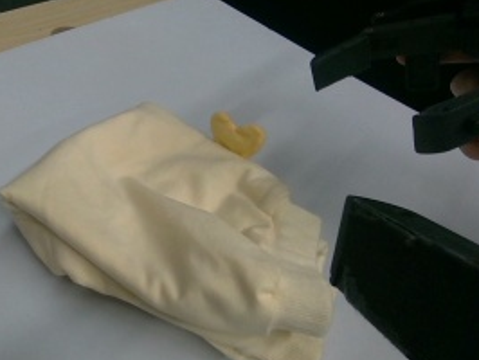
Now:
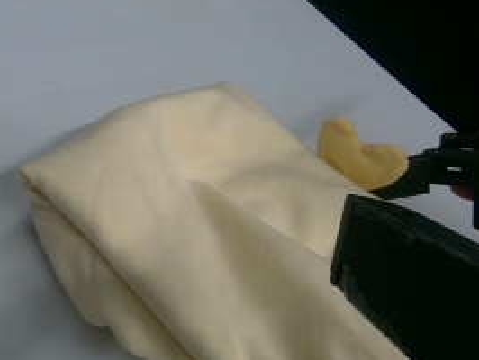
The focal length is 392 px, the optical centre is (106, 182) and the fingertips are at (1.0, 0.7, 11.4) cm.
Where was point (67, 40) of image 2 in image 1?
[29, 96]
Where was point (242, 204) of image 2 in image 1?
[154, 187]
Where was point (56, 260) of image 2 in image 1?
[31, 242]
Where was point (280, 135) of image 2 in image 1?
[185, 132]
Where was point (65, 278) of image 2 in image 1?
[38, 251]
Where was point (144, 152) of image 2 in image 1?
[78, 165]
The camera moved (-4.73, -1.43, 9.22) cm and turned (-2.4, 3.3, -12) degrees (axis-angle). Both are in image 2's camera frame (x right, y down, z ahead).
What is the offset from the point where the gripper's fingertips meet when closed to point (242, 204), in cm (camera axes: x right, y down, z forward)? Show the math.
Same point in image 1: (154, 187)
Lens distortion: small
With the camera's turn undone = (154, 187) rotated by (2.4, -3.3, 12) degrees = (131, 178)
Shift in x = 131 − 242 = -111 px
Pixels from centre = 131 − 106 = 25 px
Depth = (focal length × move right − pixels from centre × move ahead) / shift = (392 × (-4.73) − 25 × 9.22) / (-111) = (-1854.16 − 230.5) / (-111) = -2084.66 / (-111) = 18.8 cm
Right of the camera = (x − centre x) × depth / focal length = (242 − 106) × 18.8 / 392 = 6.5 cm
Down from the camera = (y − centre y) × depth / focal length = (204 − 182) × 18.8 / 392 = 1.1 cm
From the fingertips = (right, down, depth) − fingertips = (6.5, 1.1, 18.8) − (1.0, 0.7, 11.4) = (5.5, 0.4, 7.4) cm
If I closed now, would that point be between the fingertips? no
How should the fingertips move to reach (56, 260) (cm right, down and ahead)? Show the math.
Same point in image 1: (31, 242)
Lens distortion: small
With the camera's turn undone = (31, 242) rotated by (2.4, -3.3, 12) degrees = (-1, 207)
Shift in x = -1 − 56 = -57 px
Pixels from centre = -1 − 106 = -107 px
Depth = (focal length × move right − pixels from centre × move ahead) / shift = (392 × (-4.73) − (-107) × 9.22) / (-57) = (-1854.16 − (-986.54)) / (-57) = -867.62 / (-57) = 15.2 cm
Right of the camera = (x − centre x) × depth / focal length = (56 − 106) × 15.2 / 392 = -1.9 cm
Down from the camera = (y − centre y) × depth / focal length = (260 − 182) × 15.2 / 392 = 3.0 cm
From the fingertips = (right, down, depth) − fingertips = (-1.9, 3.0, 15.2) − (1.0, 0.7, 11.4) = (-2.9, 2.3, 3.8) cm
If I closed now, would that point be between the fingertips? no
